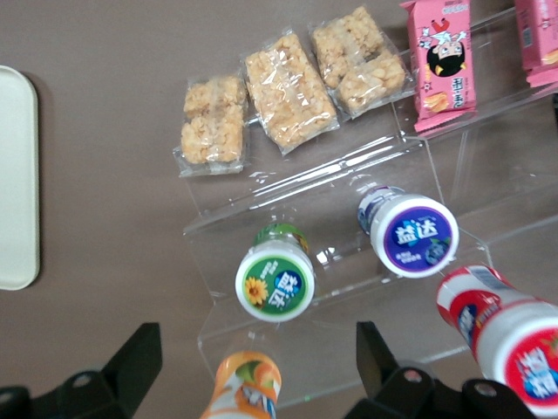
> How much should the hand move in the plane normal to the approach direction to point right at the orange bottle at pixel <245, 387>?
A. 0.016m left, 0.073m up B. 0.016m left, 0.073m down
B
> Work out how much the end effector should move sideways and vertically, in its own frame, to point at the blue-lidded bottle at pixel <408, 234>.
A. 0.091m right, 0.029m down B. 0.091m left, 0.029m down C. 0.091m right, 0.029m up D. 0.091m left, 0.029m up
C
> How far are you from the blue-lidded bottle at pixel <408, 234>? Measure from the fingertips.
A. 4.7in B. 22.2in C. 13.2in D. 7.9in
A
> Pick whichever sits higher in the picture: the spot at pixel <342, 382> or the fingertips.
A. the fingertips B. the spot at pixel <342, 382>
A
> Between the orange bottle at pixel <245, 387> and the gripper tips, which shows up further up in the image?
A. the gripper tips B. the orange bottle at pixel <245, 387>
A
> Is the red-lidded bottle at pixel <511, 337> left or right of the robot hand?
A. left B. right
B
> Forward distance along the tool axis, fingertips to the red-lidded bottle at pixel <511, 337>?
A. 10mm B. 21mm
A
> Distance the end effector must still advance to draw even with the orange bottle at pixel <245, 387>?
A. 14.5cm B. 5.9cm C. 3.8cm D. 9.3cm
B
